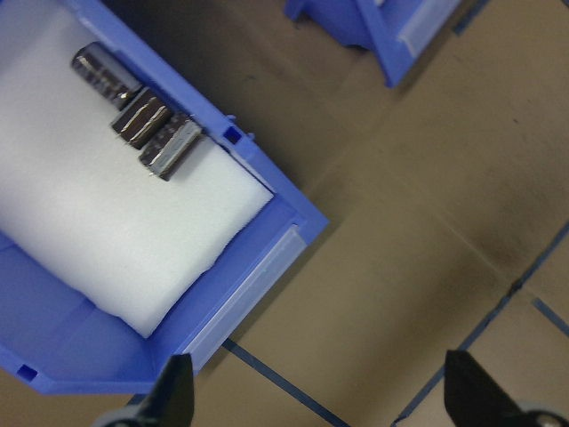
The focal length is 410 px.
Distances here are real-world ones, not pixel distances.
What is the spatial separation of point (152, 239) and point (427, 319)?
29.0cm

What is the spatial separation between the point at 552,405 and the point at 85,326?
0.505 m

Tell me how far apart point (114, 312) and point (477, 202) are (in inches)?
14.41

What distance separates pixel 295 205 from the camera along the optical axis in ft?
0.991

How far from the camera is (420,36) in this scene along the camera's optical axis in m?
0.325

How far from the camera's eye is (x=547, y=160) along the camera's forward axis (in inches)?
16.79

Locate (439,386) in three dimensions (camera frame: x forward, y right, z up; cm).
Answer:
(44.7, 16.5, -18.9)

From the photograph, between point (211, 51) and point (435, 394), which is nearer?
point (211, 51)

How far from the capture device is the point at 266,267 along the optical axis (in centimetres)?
31.8

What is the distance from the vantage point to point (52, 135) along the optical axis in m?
0.332

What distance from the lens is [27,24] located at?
317mm

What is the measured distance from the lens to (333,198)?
1.318ft

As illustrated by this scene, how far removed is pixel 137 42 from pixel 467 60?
313mm

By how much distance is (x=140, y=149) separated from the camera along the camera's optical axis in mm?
322

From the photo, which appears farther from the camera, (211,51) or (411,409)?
(411,409)

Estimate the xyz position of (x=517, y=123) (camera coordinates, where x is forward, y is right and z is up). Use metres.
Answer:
(0.416, 0.233, 0.091)

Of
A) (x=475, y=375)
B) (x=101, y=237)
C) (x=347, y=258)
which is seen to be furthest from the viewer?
(x=347, y=258)

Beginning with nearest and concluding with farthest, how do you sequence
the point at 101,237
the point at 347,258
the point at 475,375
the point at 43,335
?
the point at 475,375 < the point at 43,335 < the point at 101,237 < the point at 347,258

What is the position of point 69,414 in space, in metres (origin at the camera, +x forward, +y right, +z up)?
(0.396, -0.211, -0.195)

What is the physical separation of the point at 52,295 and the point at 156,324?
0.086 m

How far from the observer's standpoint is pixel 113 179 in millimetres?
344

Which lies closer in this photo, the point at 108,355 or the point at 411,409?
the point at 108,355

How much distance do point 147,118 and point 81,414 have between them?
0.970ft
